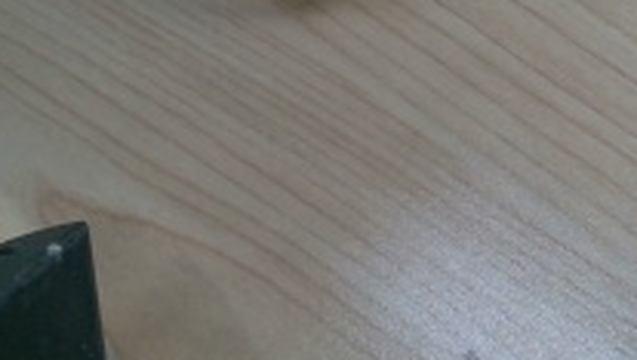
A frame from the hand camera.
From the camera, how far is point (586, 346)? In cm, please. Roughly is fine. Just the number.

10

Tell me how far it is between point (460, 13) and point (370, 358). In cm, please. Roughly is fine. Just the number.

7

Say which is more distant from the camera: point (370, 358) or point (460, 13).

point (460, 13)

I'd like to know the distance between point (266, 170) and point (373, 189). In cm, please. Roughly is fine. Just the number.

2

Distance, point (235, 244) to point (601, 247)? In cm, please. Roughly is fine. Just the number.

6

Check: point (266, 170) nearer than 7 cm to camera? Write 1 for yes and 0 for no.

0

